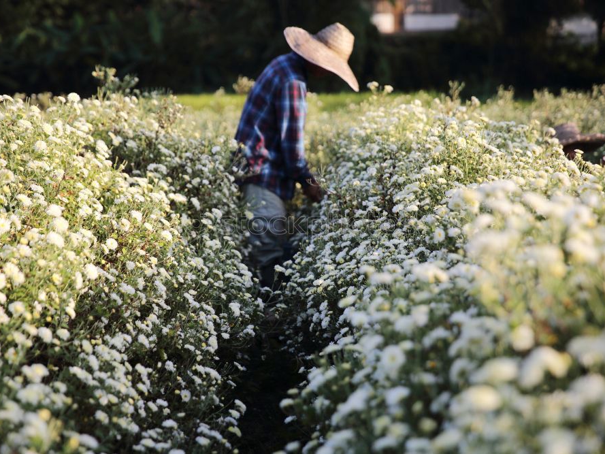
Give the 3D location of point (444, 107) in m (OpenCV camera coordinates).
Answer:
(1.47, -1.23, 6.53)

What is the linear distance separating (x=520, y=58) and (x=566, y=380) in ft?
50.5

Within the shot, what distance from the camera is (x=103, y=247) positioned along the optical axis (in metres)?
3.71

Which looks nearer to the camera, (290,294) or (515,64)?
(290,294)

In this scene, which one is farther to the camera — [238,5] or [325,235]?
[238,5]

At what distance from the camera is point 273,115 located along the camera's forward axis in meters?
5.47

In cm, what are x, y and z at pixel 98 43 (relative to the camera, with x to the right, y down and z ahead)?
(-480, -432, 1486)

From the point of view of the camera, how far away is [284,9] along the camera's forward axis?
48.2 feet

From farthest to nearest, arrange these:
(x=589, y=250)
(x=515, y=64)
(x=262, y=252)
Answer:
(x=515, y=64) → (x=262, y=252) → (x=589, y=250)

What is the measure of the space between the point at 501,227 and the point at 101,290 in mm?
2237

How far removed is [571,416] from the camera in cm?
180

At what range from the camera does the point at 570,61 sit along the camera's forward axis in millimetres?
15666

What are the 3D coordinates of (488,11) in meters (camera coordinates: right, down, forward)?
(4.74, -5.51, 16.17)

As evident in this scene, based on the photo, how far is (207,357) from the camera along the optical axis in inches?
151

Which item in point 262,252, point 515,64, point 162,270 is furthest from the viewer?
point 515,64

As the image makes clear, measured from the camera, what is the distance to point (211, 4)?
17.6 metres

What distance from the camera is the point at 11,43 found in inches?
575

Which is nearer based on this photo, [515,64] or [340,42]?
[340,42]

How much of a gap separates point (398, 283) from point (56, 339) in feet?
5.44

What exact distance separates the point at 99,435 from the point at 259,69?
1360cm

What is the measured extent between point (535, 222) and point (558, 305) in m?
0.56

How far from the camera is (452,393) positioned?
2.24 metres

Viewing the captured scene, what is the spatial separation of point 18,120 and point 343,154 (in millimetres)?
3345
